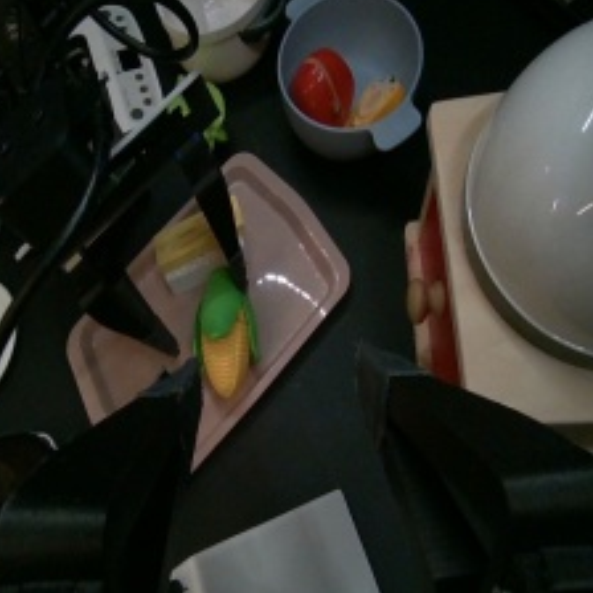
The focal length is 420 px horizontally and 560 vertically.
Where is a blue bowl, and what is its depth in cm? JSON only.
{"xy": [366, 51], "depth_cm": 37.7}
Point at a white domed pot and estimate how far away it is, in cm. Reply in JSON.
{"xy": [541, 144], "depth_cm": 18.2}
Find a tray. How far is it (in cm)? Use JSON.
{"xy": [287, 250], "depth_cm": 36.6}
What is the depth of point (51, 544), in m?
0.07
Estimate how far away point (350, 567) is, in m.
0.25
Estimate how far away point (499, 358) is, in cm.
21.2
